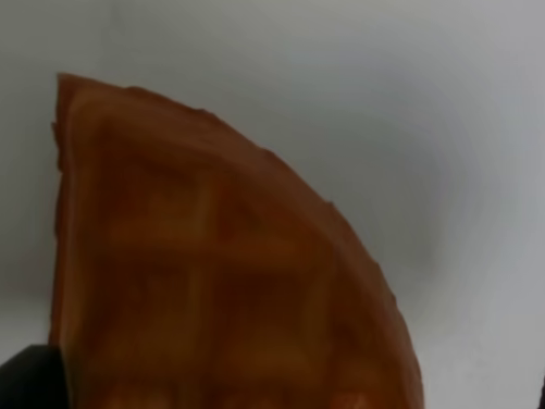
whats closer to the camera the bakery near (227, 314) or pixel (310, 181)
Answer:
The bakery near (227, 314).
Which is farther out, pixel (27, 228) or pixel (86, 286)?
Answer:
Pixel (27, 228).
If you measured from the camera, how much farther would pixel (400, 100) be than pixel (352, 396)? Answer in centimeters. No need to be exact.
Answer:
4 centimeters.
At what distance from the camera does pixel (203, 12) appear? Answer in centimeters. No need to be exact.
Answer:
15 centimeters.
